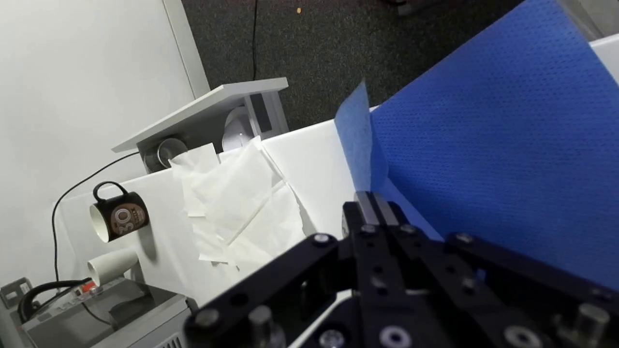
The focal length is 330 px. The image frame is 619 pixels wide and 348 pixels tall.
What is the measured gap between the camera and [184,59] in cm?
186.2

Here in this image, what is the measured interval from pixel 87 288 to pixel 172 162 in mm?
637

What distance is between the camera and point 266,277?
100 millimetres

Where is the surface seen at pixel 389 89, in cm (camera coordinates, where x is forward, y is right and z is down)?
(125.5, 32.0, -32.0)

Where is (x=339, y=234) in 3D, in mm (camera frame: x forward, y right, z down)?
(400, 42, 74)

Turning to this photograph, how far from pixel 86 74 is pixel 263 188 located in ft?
4.904

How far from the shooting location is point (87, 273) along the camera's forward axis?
131.2 centimetres

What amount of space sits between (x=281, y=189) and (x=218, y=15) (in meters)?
1.607

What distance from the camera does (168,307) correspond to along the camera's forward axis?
685mm

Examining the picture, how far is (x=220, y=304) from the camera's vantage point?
89mm

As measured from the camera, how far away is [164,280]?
0.811 m

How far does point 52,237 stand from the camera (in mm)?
1337

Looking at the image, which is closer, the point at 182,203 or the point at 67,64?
the point at 182,203

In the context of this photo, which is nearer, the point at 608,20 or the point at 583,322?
the point at 583,322

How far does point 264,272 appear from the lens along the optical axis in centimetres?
10.3

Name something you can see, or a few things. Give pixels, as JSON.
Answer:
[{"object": "blue placemat", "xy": [507, 145]}]

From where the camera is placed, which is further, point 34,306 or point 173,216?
point 34,306

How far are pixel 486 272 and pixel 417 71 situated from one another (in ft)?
3.879
